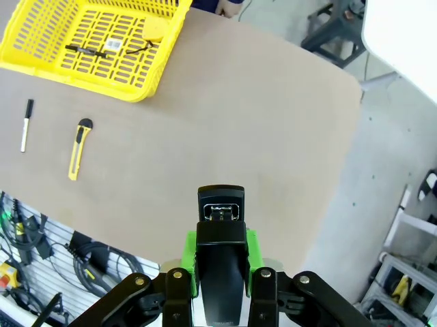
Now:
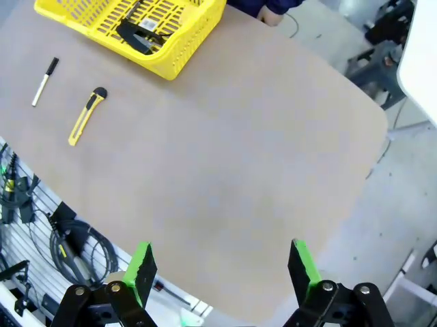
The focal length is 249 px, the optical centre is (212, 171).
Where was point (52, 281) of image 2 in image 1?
[86, 303]
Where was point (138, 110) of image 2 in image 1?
[126, 132]
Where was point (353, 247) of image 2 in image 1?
[349, 194]
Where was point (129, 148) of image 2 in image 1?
[128, 169]
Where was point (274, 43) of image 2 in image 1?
[240, 37]
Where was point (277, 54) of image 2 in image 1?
[245, 48]
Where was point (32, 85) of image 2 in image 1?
[14, 131]
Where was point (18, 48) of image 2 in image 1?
out of view
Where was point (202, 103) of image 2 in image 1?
[185, 111]
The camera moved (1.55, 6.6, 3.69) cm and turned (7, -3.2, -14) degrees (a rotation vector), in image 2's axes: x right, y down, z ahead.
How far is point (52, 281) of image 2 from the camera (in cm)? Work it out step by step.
Same point in image 1: (86, 303)
Lens distortion: too large to triangulate
Depth by eye ~ 58.9 cm
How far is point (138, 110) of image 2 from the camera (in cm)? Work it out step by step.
Same point in image 1: (126, 132)
Lens distortion: small
Without the rotation = (126, 132) rotated by (-7, 3.2, 14) degrees = (150, 146)
Shift in y = 146 - 110 = 36 px
Pixels from centre = 146 - 171 = -25 px
Depth = (focal length * move down - pixels from centre * move ahead) / shift = (249 * 6.6 - (-25) * 3.69) / 36 = (1643.4 - (-92.25)) / 36 = 1735.65 / 36 = 48.2 cm
